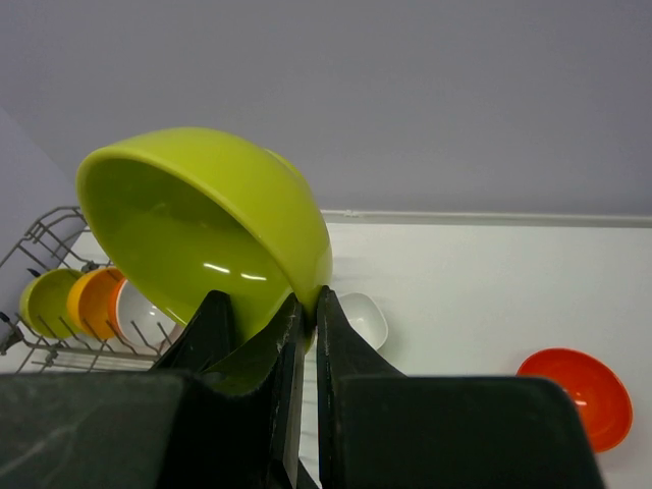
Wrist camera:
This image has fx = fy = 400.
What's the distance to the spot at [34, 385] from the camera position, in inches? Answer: 1.3 in
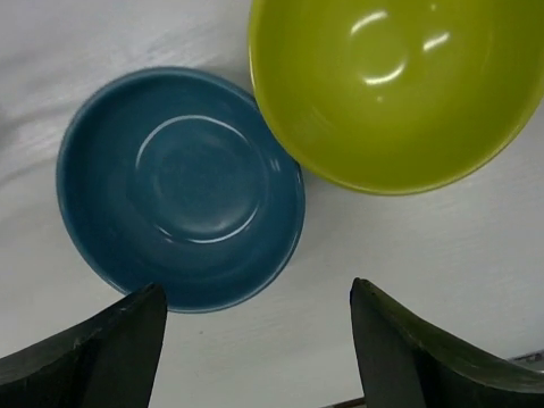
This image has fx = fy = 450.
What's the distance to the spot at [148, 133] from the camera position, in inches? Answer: 9.1 in
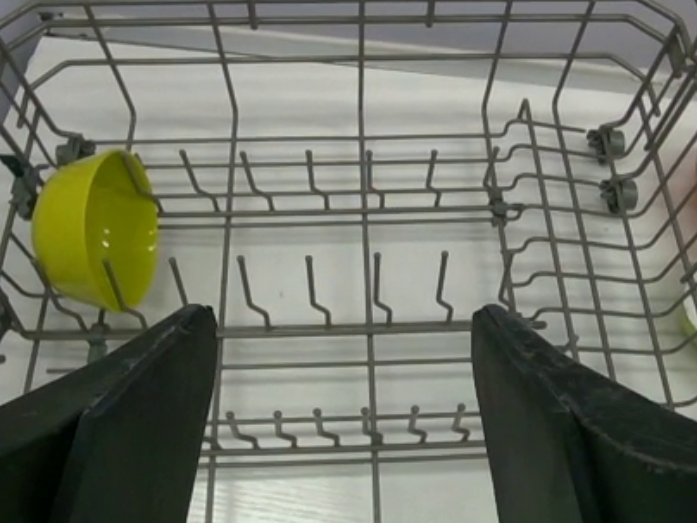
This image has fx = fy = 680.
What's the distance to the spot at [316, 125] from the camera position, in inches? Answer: 23.1 in
